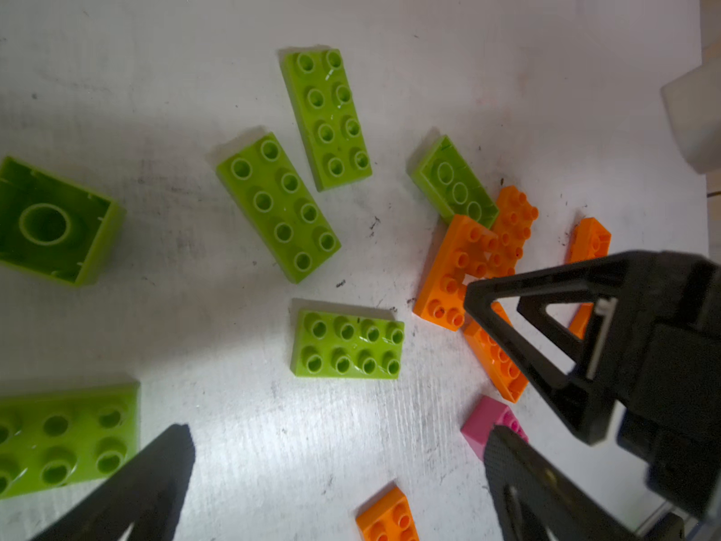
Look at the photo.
Input: the surface at (239, 207) vs the small green square brick at (42, 222), which is further away
Return JSON.
Output: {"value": "surface at (239, 207)"}
Input: the surface at (657, 207) vs the lime-green oblong studded bricks at (279, 206), which is further away
Return JSON.
Output: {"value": "surface at (657, 207)"}
Input: the surface at (568, 275) vs the surface at (22, 148), which is further away
Return JSON.
Output: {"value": "surface at (568, 275)"}
Input: Find the distance between the surface at (134, 323) and the camera. [mm] Return JSON.
Output: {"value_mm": 122}
Input: distance from the surface at (22, 148) to the small green square brick at (42, 222) in mm? Return JSON.
Output: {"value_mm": 35}
Input: Between the surface at (134, 323) and the lime-green oblong studded bricks at (279, 206), how far is it in mm? Return JSON.
Output: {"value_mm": 79}
